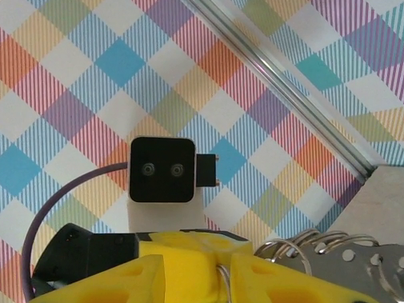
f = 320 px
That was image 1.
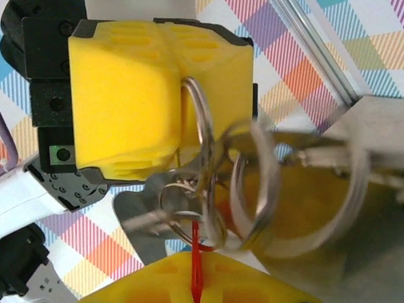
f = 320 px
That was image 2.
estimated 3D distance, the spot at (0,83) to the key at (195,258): 0.765 m.
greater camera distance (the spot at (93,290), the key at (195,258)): The spot at (93,290).
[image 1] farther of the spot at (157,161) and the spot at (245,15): The spot at (245,15).
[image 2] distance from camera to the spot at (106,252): 0.820 m.
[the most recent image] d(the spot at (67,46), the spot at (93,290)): 0.863 m.
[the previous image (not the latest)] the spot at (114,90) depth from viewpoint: 0.744 m.
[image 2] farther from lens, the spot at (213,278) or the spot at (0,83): The spot at (0,83).
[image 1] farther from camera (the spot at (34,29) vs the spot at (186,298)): The spot at (34,29).
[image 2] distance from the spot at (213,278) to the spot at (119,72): 0.052 m.
